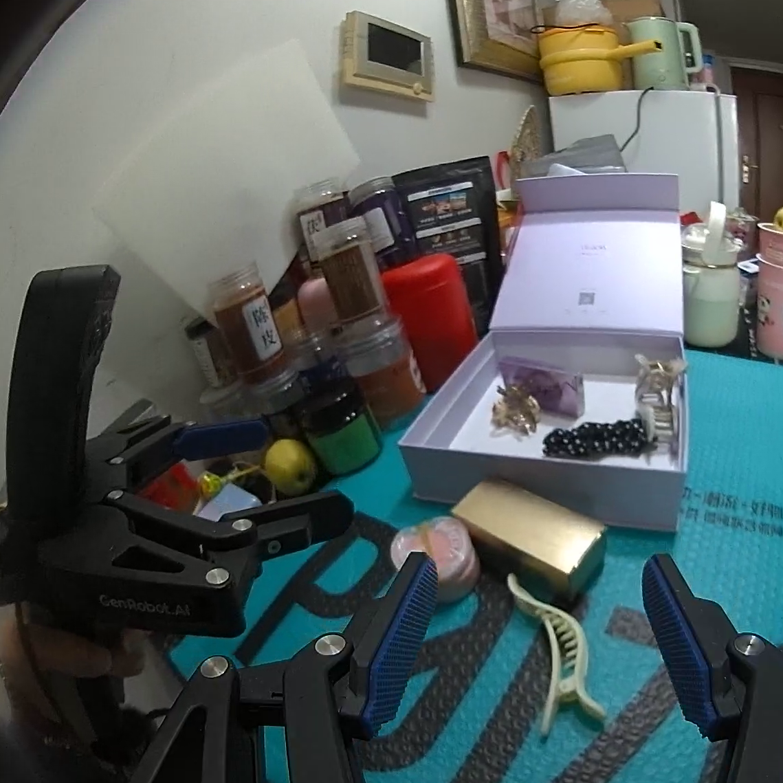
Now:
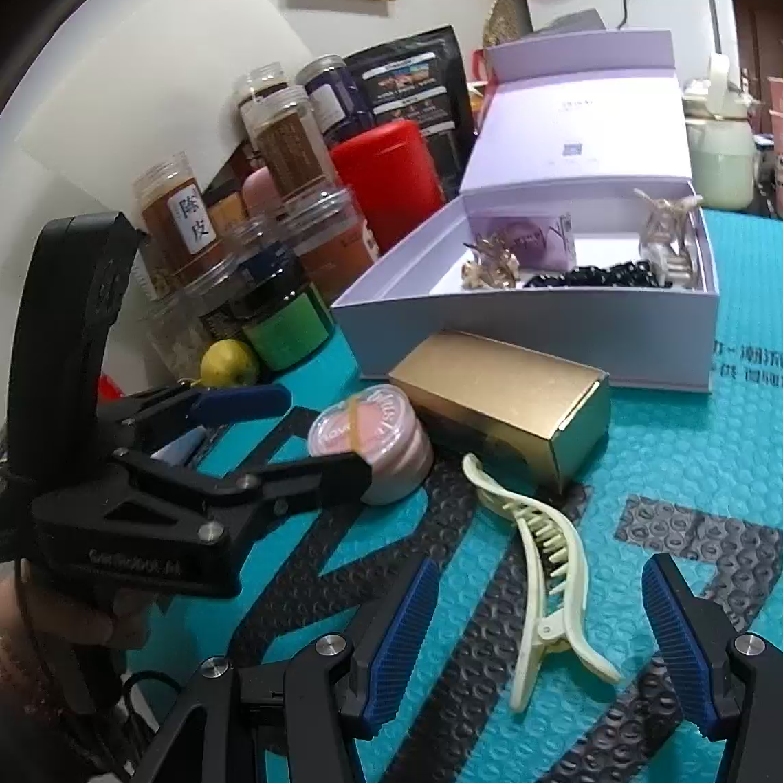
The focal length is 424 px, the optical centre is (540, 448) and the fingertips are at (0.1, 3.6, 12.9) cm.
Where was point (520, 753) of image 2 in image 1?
[543, 761]
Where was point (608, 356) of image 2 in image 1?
[606, 507]
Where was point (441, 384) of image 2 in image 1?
[493, 525]
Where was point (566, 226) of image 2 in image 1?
[578, 382]
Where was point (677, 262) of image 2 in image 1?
[663, 419]
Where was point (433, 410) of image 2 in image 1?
[483, 540]
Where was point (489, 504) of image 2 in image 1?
[523, 608]
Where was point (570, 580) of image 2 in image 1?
[578, 657]
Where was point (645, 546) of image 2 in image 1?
[625, 638]
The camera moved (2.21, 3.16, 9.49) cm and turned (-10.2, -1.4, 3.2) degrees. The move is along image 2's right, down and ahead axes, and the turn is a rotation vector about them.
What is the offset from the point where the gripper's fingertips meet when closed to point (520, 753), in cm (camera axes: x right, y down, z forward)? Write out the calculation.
Same point in image 1: (543, 761)
Lens distortion: too large to triangulate
Depth ≈ 11.5 cm
Right of the camera ≈ -0.7 cm
Down from the camera ≈ 10.2 cm
From the fingertips = (right, down, depth) - fingertips = (-0.7, 10.2, 11.5) - (0.1, 3.6, 12.9) = (-0.8, 6.6, -1.4) cm
Would closing now pinch that exact spot? no
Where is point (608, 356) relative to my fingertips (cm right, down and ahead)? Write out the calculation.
Same point in image 1: (606, 507)
Lens distortion: small
Without the rotation = (606, 507) rotated by (10.2, 1.4, -3.2) degrees = (617, 427)
Disparity in y = 427 - 356 = 71 px
Pixels from centre = 427 - 448 = -21 px
Depth = (focal length × move down - pixels from centre × move ahead) / disparity = (424 × 3.16 - (-21) × 9.49) / 71 = (1339.84 - (-199.29)) / 71 = 1539.13 / 71 = 21.7 cm
Right of the camera ≈ 3.6 cm
Down from the camera ≈ -4.8 cm
From the fingertips = (right, down, depth) - fingertips = (3.6, -4.8, 21.7) - (0.1, 3.6, 12.9) = (3.5, -8.4, 8.8) cm
Would closing now pinch that exact spot? no
